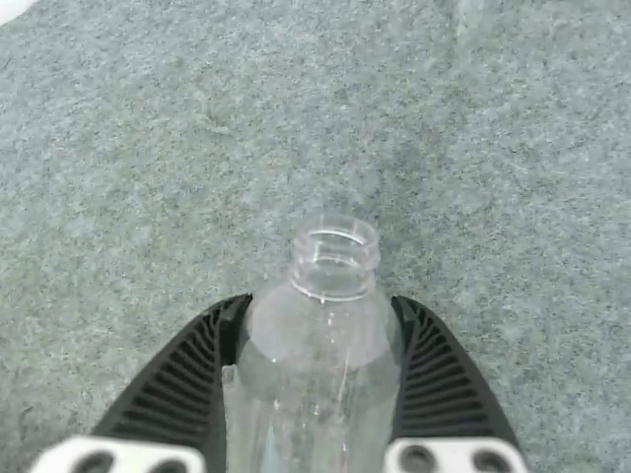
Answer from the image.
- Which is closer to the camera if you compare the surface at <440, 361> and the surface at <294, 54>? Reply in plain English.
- Comparing the surface at <440, 361> and the surface at <294, 54>, the smaller distance from the camera belongs to the surface at <440, 361>.
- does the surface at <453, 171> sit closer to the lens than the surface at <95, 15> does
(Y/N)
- Y
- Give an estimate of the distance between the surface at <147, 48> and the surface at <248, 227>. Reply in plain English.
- The real-world distance between the surface at <147, 48> and the surface at <248, 227> is approximately 15.4 centimetres.
